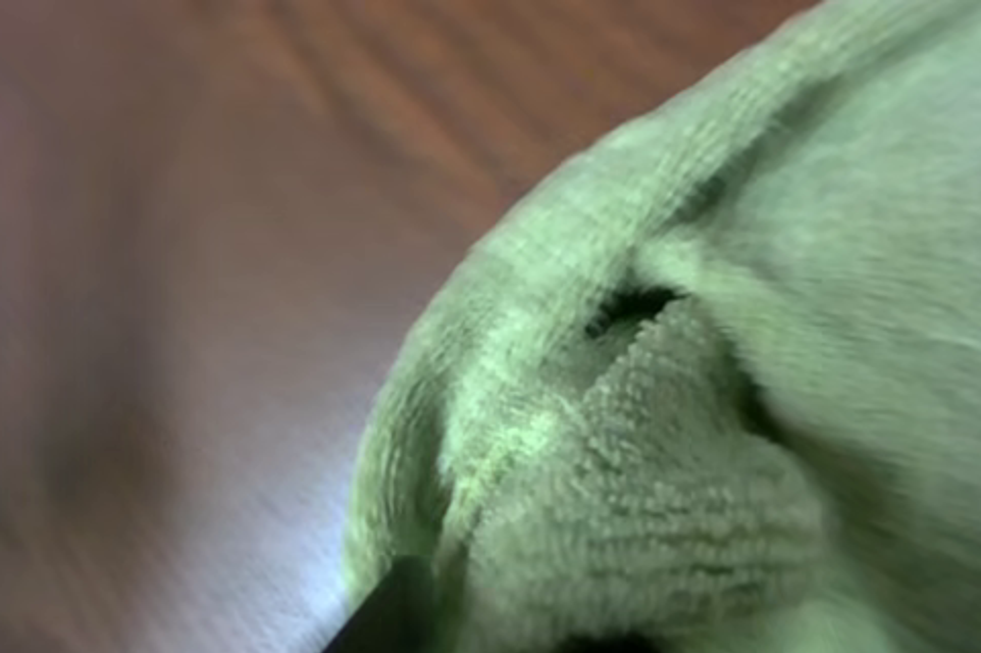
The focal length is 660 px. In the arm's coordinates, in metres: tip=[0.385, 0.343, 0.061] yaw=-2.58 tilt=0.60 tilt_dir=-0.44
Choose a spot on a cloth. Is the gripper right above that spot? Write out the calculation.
Cloth: pixel (906, 554)
Where the gripper would land: (587, 530)
Gap right in the picture ≈ 0.064 m
Gap up in the picture ≈ 0.001 m
Picture right, in the arm's axes = (cos(yaw), sin(yaw)) = (cos(-2.58), sin(-2.58)) = (-0.846, -0.533)
Picture up, in the arm's axes = (-sin(yaw), cos(yaw)) = (0.533, -0.846)
Move = gap right × picture right + gap up × picture up = 0.064 × (-0.846, -0.533) + 0.001 × (0.533, -0.846) = (-0.054, -0.035) m
Goal = tip + move = (0.385, 0.343) + (-0.054, -0.035) = (0.331, 0.308) m
Distance to move = √((-0.054)² + (-0.035)²) = 0.064 m
Lined up (within 0.02 m)? 0.064 ≥ 0.02, so no
